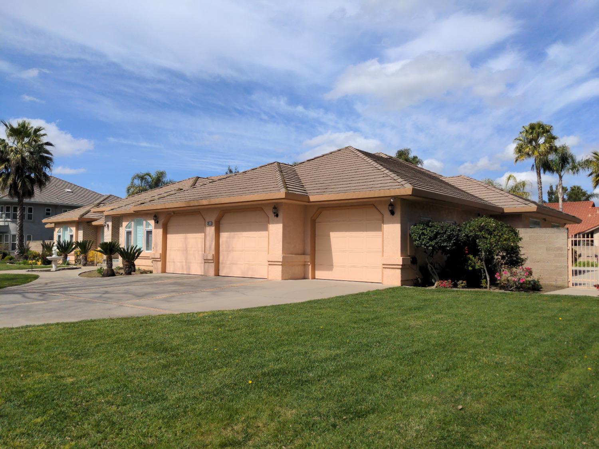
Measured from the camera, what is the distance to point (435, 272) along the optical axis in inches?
559

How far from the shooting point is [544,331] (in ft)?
23.8

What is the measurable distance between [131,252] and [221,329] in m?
14.6

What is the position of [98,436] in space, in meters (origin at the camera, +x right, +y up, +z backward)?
(-1.58, -1.67, -3.47)

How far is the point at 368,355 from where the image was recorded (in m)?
5.65

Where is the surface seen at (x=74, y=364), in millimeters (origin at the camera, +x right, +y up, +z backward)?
(-2640, -1646, -5156)

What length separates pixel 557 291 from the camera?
13.4 m

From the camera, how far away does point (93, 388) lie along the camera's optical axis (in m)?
4.39

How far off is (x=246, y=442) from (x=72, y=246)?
27.8m

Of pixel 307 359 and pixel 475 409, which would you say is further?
pixel 307 359

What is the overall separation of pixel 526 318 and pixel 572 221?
20.6 m

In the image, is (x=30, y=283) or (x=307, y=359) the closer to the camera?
(x=307, y=359)

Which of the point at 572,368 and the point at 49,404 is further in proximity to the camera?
the point at 572,368

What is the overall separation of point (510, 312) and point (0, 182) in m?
36.4

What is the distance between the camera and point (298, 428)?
367 cm

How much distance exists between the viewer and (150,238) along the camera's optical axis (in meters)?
22.5

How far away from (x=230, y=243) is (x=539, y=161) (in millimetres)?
30128

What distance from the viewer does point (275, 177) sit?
17.0 meters

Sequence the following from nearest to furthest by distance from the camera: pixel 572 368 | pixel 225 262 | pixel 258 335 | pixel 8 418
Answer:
pixel 8 418, pixel 572 368, pixel 258 335, pixel 225 262

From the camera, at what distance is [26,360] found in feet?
17.4

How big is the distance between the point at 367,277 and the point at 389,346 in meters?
8.91

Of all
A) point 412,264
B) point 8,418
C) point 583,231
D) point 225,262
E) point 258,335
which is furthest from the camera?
point 583,231

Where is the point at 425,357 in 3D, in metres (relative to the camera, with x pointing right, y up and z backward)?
(1.62, -1.70, -5.64)
